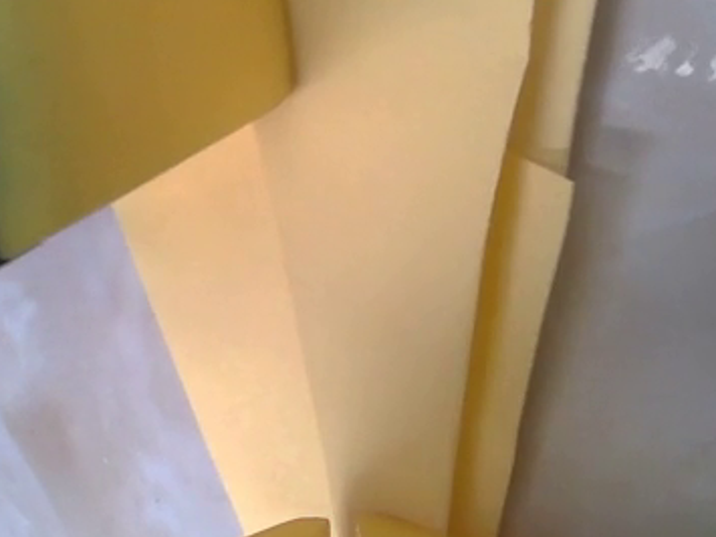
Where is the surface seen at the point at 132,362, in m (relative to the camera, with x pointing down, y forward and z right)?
(0.015, 0.128, -0.037)

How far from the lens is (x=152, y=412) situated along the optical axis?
0.414 ft

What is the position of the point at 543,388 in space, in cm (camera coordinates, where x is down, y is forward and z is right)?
(1.2, 7.9, 1.8)

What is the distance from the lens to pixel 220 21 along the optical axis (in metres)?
0.074

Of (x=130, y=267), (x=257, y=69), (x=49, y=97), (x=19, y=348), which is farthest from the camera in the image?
(x=19, y=348)

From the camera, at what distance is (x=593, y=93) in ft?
0.231

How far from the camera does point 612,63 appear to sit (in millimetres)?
69

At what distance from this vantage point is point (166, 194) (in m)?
0.110

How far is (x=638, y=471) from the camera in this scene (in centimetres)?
7.4

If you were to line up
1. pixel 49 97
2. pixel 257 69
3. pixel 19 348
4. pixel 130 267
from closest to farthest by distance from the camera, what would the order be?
1. pixel 49 97
2. pixel 257 69
3. pixel 130 267
4. pixel 19 348

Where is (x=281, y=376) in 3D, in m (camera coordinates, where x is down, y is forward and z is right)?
(0.014, 0.103, -0.010)

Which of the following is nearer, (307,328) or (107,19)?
(107,19)

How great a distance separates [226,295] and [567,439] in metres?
0.049

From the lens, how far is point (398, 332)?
8.8 cm

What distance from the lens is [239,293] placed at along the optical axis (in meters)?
0.105

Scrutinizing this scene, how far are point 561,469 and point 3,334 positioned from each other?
0.393 feet

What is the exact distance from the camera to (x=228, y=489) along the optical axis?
11.5cm

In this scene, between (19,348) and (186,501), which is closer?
(186,501)

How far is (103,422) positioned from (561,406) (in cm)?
8.8

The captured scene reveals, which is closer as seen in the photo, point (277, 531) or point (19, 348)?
point (277, 531)

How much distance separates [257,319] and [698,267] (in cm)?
5.6
